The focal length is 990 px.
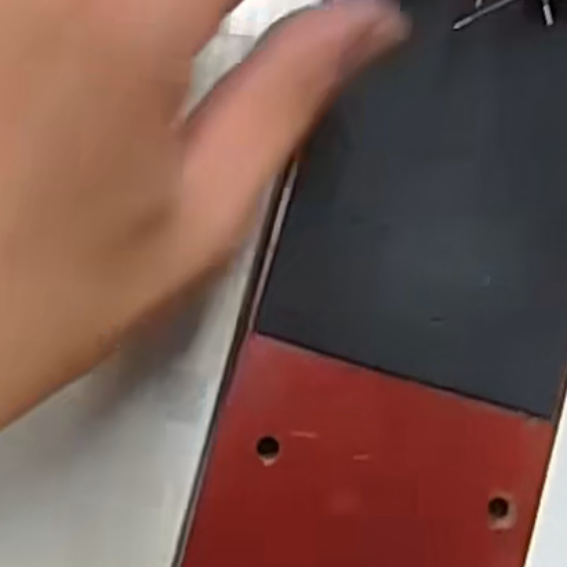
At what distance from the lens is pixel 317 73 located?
203 mm

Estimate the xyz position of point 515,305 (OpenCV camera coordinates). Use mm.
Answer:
(58, 6, 252)

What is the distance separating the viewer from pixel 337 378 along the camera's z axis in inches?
9.63

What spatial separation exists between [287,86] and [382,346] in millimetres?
77

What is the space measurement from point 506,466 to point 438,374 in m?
0.029

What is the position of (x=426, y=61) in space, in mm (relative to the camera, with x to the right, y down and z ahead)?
(36, -55, 252)

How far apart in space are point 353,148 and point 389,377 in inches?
2.26

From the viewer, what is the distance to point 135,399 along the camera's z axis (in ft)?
0.864

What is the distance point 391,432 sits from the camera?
9.68 inches

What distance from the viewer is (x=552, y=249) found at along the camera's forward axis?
0.831 ft

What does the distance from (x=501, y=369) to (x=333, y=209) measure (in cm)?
5.8

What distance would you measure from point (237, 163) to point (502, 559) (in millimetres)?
125

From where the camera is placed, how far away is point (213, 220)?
18.8cm

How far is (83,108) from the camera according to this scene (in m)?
0.149

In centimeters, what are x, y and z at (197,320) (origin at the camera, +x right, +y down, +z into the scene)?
(-2.3, 1.0, 26.7)

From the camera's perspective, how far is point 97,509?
0.851ft

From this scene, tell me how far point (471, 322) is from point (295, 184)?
56 millimetres

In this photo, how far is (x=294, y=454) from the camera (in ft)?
0.796
